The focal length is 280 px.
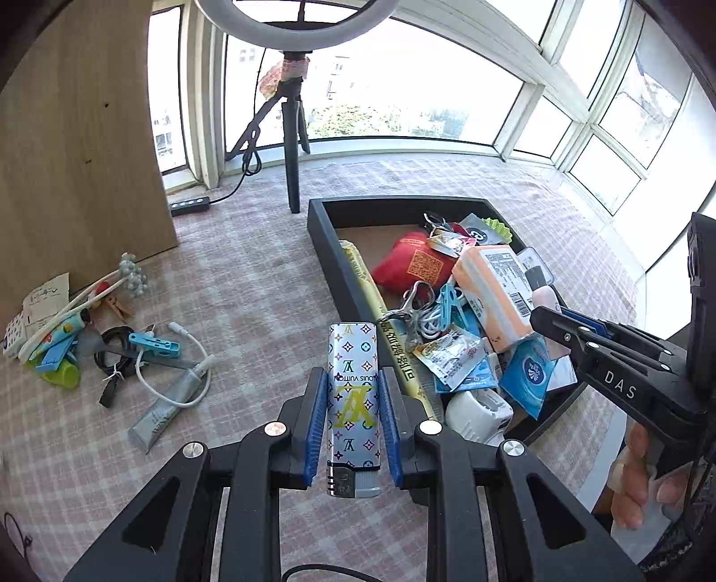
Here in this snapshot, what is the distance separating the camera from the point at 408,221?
391mm

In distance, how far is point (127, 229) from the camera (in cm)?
23.3

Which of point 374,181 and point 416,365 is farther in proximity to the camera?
point 374,181

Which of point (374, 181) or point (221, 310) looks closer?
point (221, 310)

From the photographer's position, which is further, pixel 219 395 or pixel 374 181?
pixel 374 181

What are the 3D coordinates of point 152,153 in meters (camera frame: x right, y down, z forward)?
(-0.214, -0.161, 0.200)

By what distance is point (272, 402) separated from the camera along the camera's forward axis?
0.23 m

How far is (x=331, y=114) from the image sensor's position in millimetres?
435

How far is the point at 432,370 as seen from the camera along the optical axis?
0.23 m

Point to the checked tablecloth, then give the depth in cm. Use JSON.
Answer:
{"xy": [251, 287], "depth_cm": 28.5}

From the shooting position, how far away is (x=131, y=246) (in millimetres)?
249

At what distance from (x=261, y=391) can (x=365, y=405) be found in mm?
157

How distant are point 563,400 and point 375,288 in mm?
260

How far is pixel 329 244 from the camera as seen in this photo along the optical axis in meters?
0.28

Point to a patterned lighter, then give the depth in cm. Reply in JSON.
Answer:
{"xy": [354, 394], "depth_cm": 10.9}

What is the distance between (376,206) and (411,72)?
0.37 meters

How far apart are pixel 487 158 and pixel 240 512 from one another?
93.5cm

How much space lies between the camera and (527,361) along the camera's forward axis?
0.828 feet

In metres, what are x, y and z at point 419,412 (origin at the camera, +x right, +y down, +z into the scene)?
(0.023, 0.037, 0.088)
